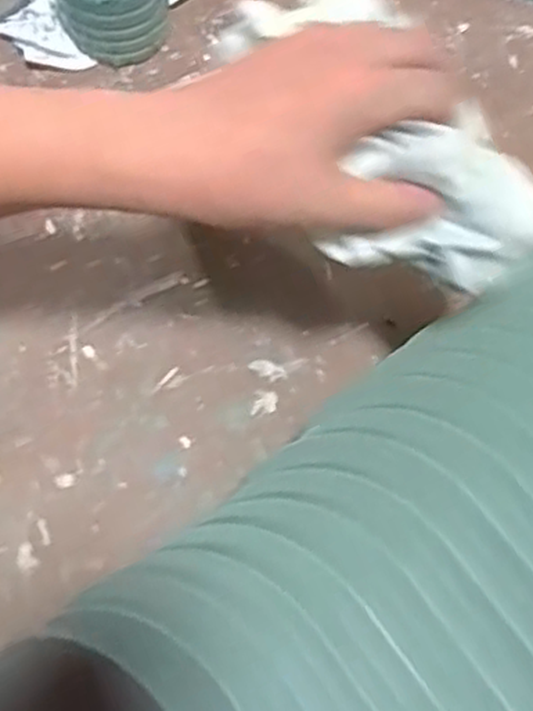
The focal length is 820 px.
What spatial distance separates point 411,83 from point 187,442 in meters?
0.225

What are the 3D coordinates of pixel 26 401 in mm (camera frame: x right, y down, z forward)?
(-127, 23, 451)

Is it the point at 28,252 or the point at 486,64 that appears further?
the point at 486,64

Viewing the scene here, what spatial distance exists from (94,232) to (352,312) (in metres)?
0.159

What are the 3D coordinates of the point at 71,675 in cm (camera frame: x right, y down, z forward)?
(-7.2, 11.7, 32.1)

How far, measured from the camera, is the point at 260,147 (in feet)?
0.950

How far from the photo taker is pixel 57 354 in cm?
45.9

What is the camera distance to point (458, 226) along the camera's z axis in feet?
1.042

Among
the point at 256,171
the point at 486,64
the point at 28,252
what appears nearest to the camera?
the point at 256,171

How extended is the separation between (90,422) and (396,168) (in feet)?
0.731

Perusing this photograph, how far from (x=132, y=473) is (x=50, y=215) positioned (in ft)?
0.534

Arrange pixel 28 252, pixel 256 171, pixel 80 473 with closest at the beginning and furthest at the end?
pixel 256 171 → pixel 80 473 → pixel 28 252

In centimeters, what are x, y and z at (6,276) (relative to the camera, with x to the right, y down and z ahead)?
(-14.9, -4.6, 47.8)

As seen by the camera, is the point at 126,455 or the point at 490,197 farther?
the point at 126,455

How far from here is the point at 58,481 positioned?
0.433 meters

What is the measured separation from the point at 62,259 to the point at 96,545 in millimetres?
163

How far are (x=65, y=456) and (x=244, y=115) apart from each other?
0.223m

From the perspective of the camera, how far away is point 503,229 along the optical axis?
0.315 meters

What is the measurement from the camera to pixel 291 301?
467mm

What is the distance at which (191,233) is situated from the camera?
0.481m

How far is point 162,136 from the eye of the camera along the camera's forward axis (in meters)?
0.288

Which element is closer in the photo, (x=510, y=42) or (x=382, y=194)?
(x=382, y=194)

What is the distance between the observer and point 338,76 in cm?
29.3
